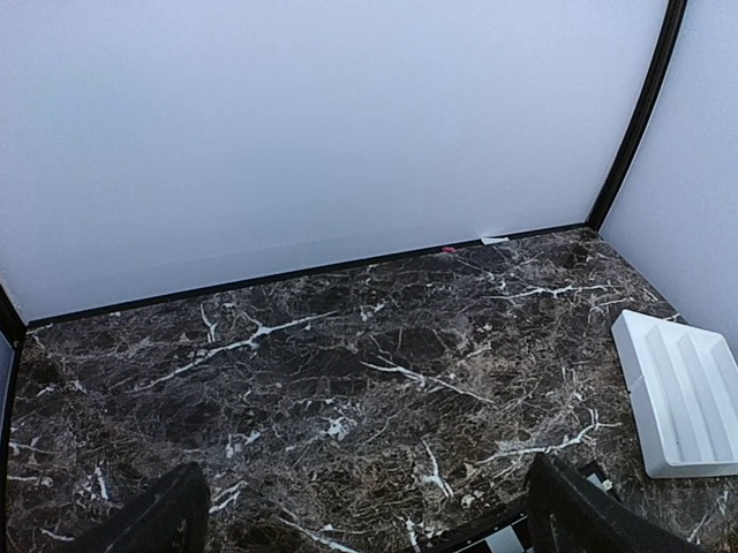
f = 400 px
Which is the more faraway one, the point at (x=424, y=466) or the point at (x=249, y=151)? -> The point at (x=249, y=151)
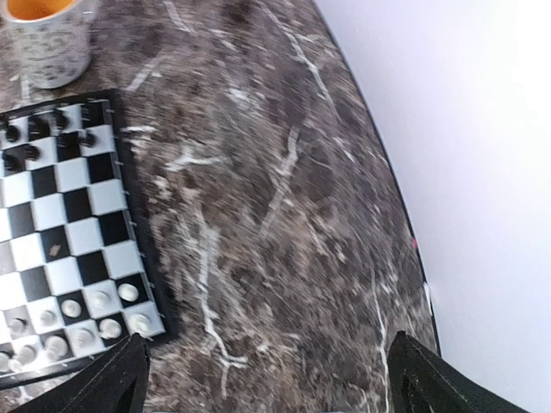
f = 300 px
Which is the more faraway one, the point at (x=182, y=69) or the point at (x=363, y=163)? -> The point at (x=363, y=163)
